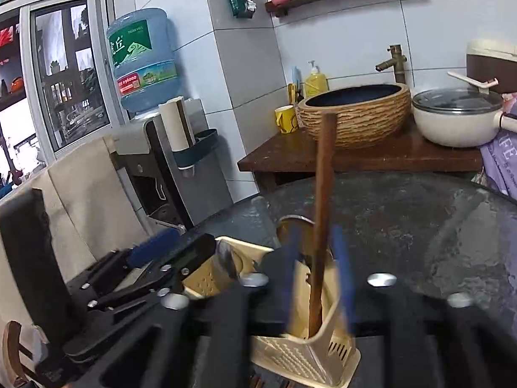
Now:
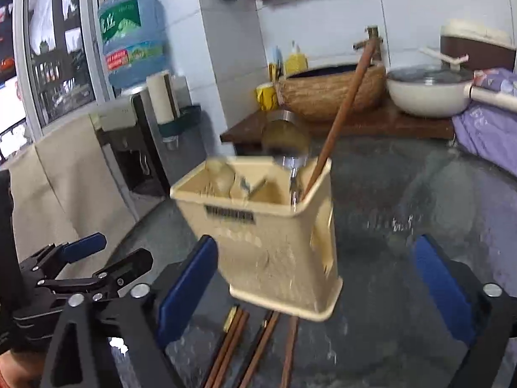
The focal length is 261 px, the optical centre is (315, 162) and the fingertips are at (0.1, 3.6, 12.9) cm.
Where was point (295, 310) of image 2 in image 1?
[311, 383]
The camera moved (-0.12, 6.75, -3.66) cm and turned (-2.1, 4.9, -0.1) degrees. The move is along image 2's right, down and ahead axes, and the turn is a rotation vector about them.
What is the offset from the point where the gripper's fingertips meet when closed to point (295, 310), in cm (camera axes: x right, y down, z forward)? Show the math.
Match in image 1: (311, 383)
Lens distortion: too large to triangulate
Depth by eye ≈ 24.7 cm
Right of the camera ≈ -2.1 cm
Down from the camera ≈ 15.9 cm
Offset = (right, down, depth) − fingertips = (-2.1, 15.9, 24.7) − (0.1, 3.6, 12.9) = (-2.2, 12.3, 11.8) cm
Between the fingers? no
